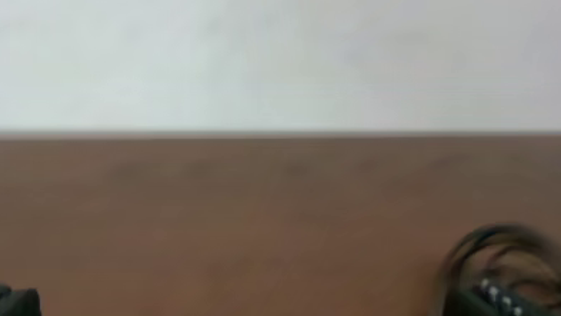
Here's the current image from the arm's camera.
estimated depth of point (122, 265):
37.0 centimeters.
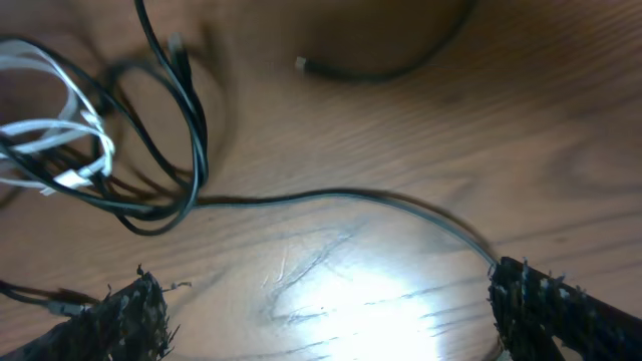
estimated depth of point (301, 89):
23.6 centimeters.
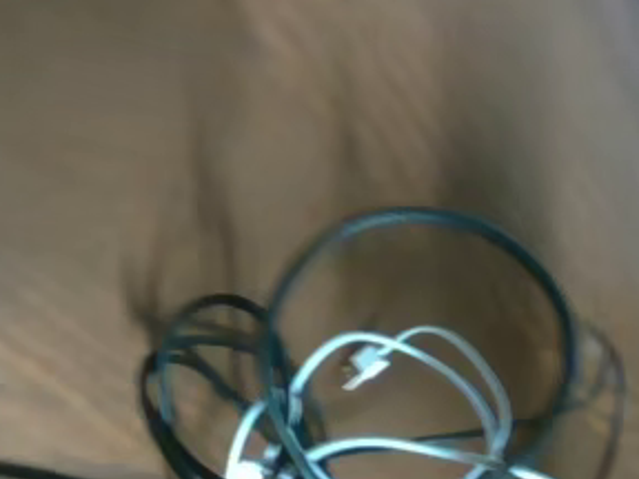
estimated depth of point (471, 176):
45.2 centimeters.
